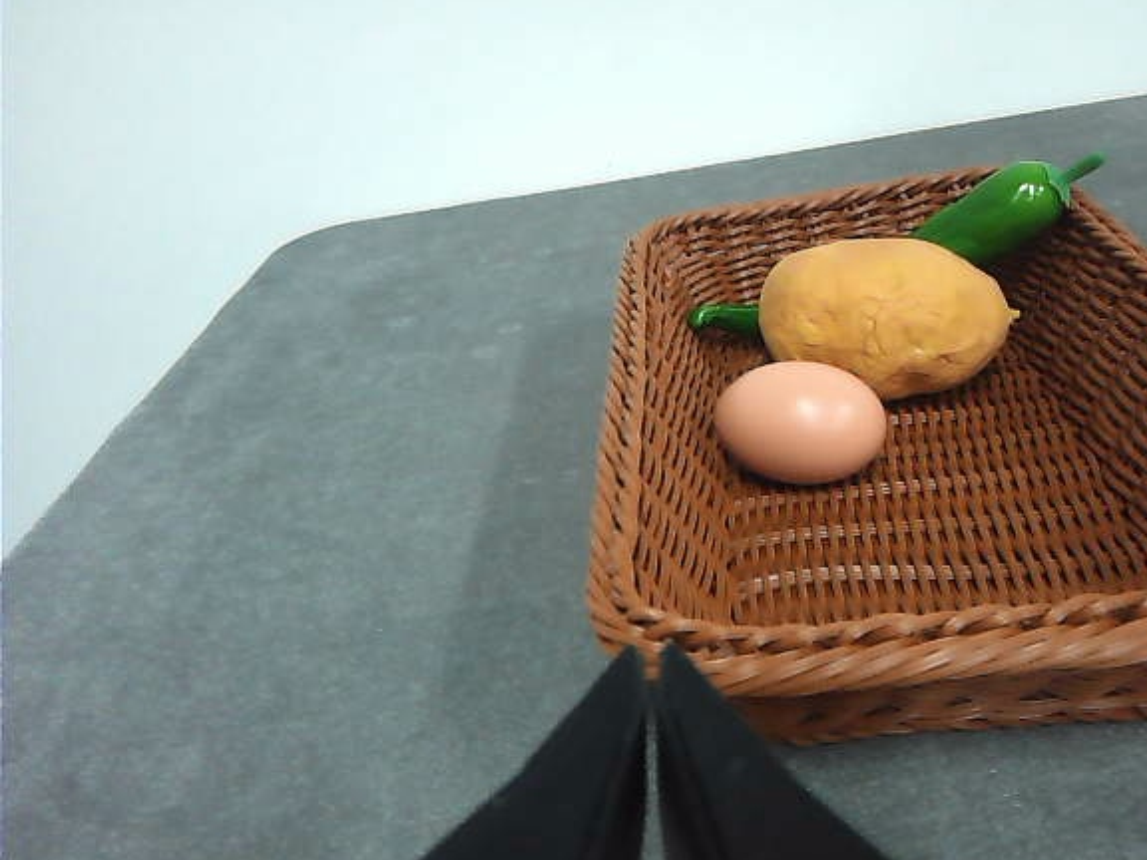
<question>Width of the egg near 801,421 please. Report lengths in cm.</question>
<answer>approx. 5.9 cm</answer>
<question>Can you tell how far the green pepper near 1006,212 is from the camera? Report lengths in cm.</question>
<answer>approx. 36.7 cm</answer>
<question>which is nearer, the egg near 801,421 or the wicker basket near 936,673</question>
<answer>the wicker basket</answer>
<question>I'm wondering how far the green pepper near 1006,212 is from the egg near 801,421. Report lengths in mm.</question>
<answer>approx. 142 mm</answer>
